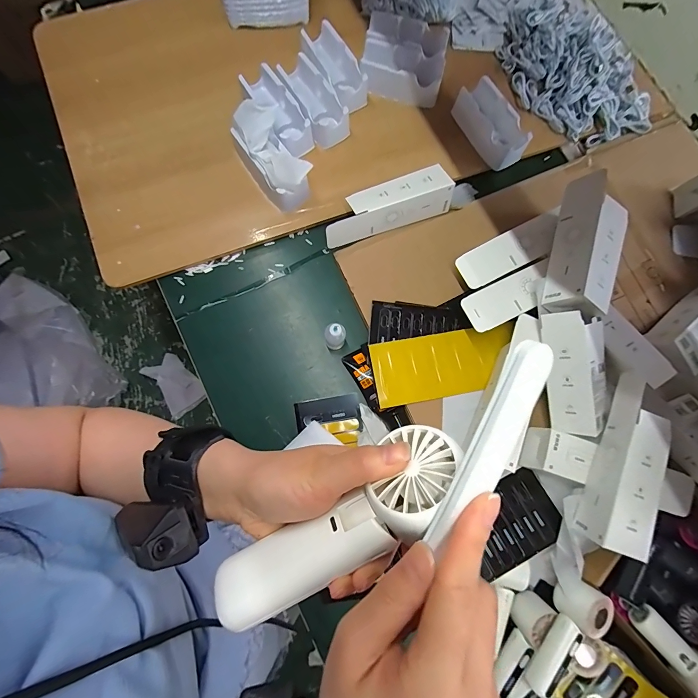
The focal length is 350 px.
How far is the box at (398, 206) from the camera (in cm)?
63.3
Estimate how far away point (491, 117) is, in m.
0.673
